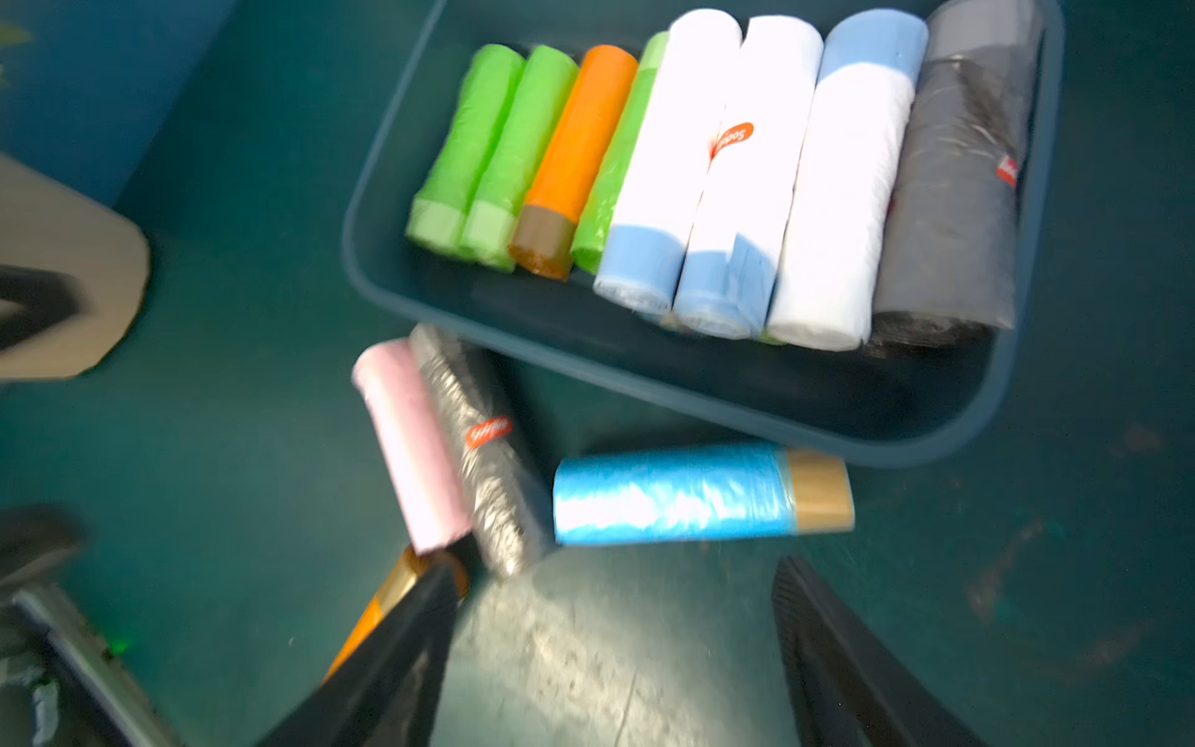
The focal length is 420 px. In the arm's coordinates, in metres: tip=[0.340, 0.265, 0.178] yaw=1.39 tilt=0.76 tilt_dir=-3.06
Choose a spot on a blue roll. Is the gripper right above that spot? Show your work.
Blue roll: at (672, 493)
Spot straight below the gripper: (662, 533)
Gap right in the image ≈ 0.006 m
Gap up in the image ≈ 0.018 m
Image right, in the arm's axes = (cos(yaw), sin(yaw)) = (cos(1.39), sin(1.39)) = (0.180, 0.984)
Image up, in the arm's axes = (-sin(yaw), cos(yaw)) = (-0.984, 0.180)
Move = gap right * image right + gap up * image up = 0.006 * (0.180, 0.984) + 0.018 * (-0.984, 0.180) = (-0.017, 0.009) m
New position = tip + move = (0.340, 0.265) + (-0.017, 0.009) = (0.323, 0.274) m
Length of the move = sqrt((-0.017)^2 + 0.009^2) = 0.019 m
Lined up (within 0.02 m)? 0.019 < 0.02, so yes
